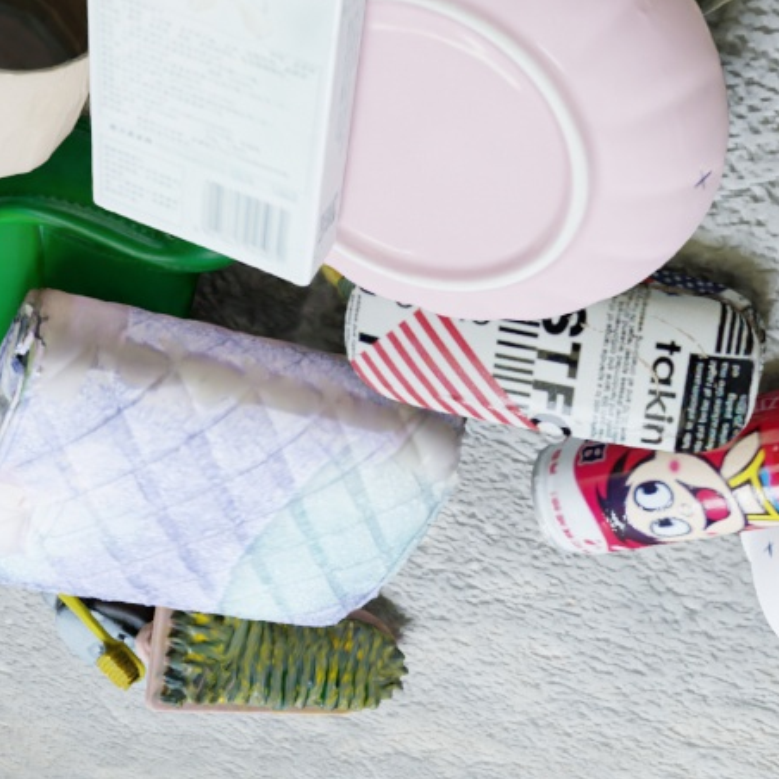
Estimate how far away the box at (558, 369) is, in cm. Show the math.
Edges: (344, 327), (762, 369)
Physical size parallel to the image plane: about 16.8 cm
Size in the image = sqrt((762 - 344)^2 + (369 - 327)^2) = 420 px
Focal length: about 1580 px
Distance from the camera = focal length * physical size / size in the image = 1580 * 16.8 / 420 = 63.2 cm
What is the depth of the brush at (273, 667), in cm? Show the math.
Edges: (139, 655), (404, 656)
Physical size parallel to the image plane: about 14.3 cm
Size in the image = sqrt((404 - 139)^2 + (656 - 655)^2) = 265 px
Distance from the camera = focal length * physical size / size in the image = 1580 * 14.3 / 265 = 85.3 cm
